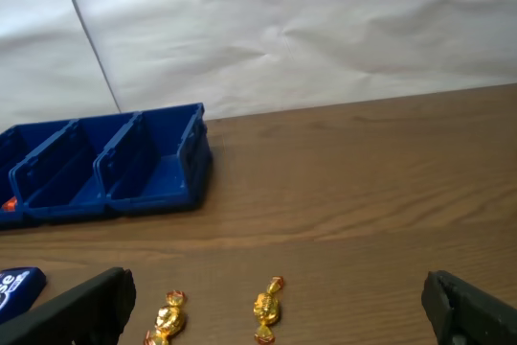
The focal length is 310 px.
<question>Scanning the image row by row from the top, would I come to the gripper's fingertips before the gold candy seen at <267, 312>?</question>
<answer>Yes</answer>
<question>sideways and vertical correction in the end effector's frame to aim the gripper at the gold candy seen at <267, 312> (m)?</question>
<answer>Left by 0.014 meters, then down by 0.146 meters</answer>
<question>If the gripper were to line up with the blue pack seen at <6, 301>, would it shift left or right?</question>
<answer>Left</answer>
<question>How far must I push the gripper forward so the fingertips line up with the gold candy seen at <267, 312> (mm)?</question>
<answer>98 millimeters</answer>
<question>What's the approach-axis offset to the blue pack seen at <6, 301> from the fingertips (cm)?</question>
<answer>11.0 centimeters</answer>
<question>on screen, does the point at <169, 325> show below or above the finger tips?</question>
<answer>Below</answer>
